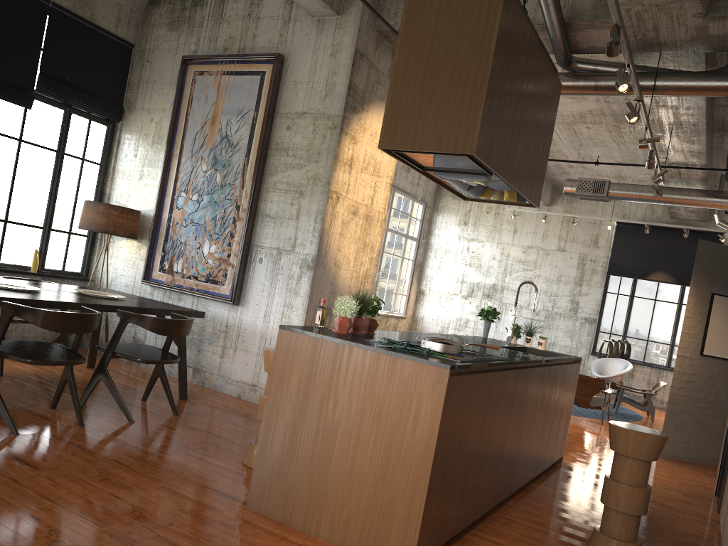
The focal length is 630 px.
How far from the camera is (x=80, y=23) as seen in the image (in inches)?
326

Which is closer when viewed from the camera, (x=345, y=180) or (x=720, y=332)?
(x=345, y=180)

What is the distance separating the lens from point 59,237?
8618 millimetres

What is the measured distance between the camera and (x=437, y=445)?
12.1 feet

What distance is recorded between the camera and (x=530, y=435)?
573 centimetres

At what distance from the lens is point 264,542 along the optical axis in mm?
3770

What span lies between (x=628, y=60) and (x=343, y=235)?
3721mm

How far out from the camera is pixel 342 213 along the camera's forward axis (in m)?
7.61

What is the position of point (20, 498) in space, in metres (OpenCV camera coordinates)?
(-2.05, 1.22, 3.76)

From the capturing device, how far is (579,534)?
4.99m

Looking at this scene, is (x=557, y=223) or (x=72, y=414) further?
(x=557, y=223)

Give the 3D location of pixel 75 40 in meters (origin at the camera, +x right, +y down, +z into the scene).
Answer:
(-3.78, -3.32, 8.25)

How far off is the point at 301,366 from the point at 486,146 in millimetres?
1832

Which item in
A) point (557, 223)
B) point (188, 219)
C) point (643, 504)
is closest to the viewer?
point (643, 504)

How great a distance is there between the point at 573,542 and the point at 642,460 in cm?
86

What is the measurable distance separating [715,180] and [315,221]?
10.5 metres

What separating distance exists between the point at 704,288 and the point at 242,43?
23.5 ft

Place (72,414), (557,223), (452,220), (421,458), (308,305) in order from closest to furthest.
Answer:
(421,458) < (72,414) < (308,305) < (557,223) < (452,220)

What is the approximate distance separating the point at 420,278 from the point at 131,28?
1157 cm

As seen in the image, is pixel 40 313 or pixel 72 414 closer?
pixel 40 313

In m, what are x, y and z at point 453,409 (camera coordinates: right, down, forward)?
(0.54, 0.70, 3.82)

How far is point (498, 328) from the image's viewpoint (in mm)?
17595

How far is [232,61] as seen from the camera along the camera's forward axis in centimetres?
807
